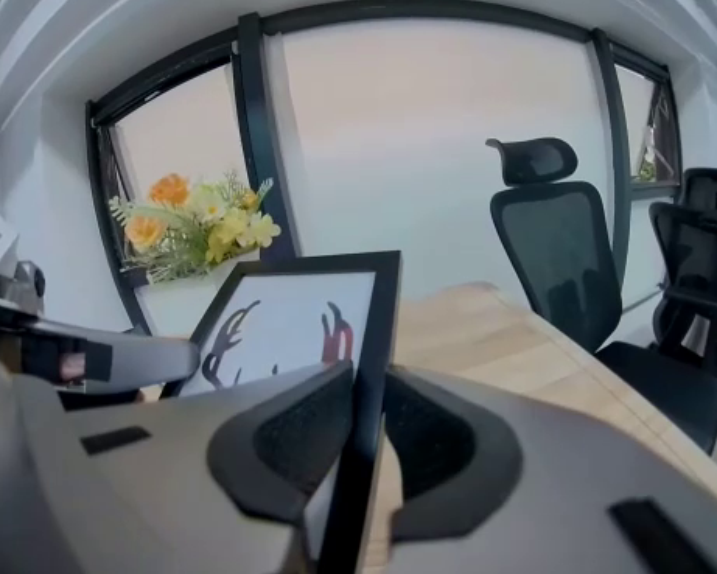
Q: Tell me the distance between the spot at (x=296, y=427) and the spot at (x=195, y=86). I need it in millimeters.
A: It comes to 1222 millimeters.
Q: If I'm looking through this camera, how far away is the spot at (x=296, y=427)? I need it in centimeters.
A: Its depth is about 8 centimeters.
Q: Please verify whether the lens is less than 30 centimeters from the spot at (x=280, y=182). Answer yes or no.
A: No
